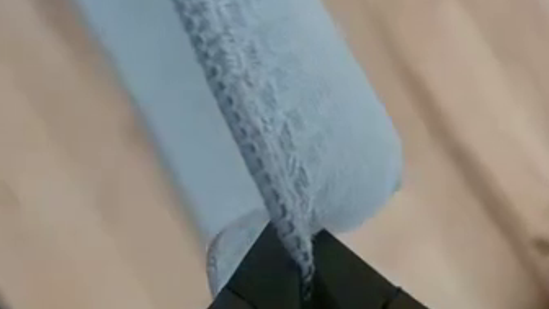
Operator: In three-dimensional space, how far apart are the spot at (x=484, y=98) and the spot at (x=464, y=278)? I need it in inches.
Robot: approximately 4.6 inches
Operator: what's the real distance the spot at (x=53, y=239) to the spot at (x=339, y=278)
I need it in inches.
Robot: approximately 13.4 inches
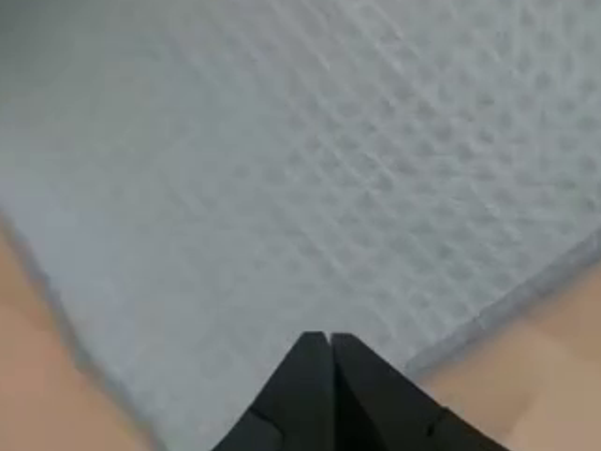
Operator: In three-dimensional space, how far apart are the spot at (x=433, y=100) and the spot at (x=205, y=143)? I need it in inches.
Robot: approximately 2.6 inches
Operator: what's the real distance the spot at (x=205, y=300) to the spot at (x=395, y=107)
I need it in inches.
Robot: approximately 3.1 inches
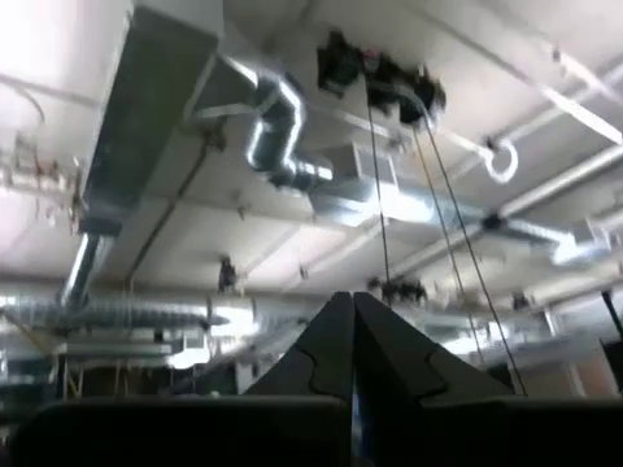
Operator: In three-dimensional space, how far apart are the spot at (x=321, y=99) and the spot at (x=265, y=318)? I need it in inches.
Robot: approximately 111.2 inches
Operator: what's the real distance the spot at (x=235, y=114) to the spot at (x=187, y=179)
I need it in inches.
Robot: approximately 26.6 inches
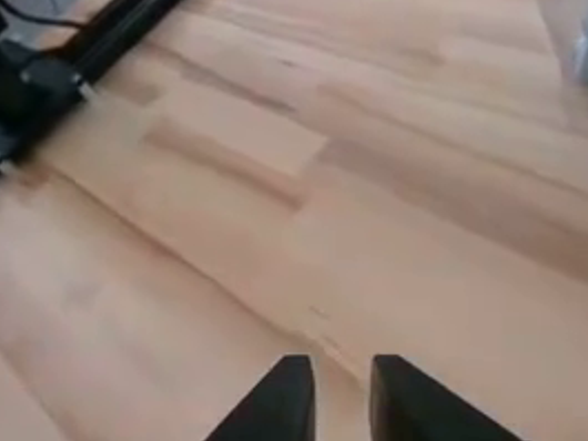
Operator: In three-dimensional space, how far apart are the spot at (x=365, y=222) and the spot at (x=569, y=105)? I need it in inches.
Robot: approximately 5.7 inches
Operator: what's the real distance the spot at (x=80, y=43) to the spot at (x=38, y=129)
I need it in inches.
Robot: approximately 4.5 inches
